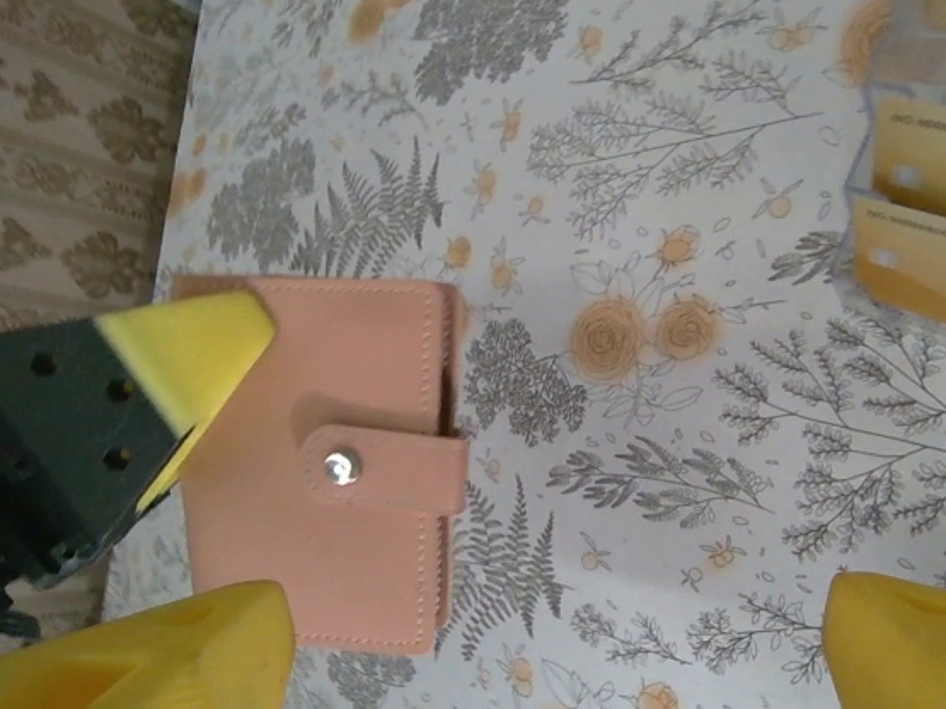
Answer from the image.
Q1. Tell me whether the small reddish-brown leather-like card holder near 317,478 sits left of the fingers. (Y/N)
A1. Y

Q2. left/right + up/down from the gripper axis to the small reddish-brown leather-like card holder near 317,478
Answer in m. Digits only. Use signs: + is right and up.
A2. (-0.063, -0.033)

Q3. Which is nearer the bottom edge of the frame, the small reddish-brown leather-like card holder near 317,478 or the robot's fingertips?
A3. the robot's fingertips

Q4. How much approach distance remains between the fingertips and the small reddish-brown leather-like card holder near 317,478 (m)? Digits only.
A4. 0.079

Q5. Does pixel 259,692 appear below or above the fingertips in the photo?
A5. below

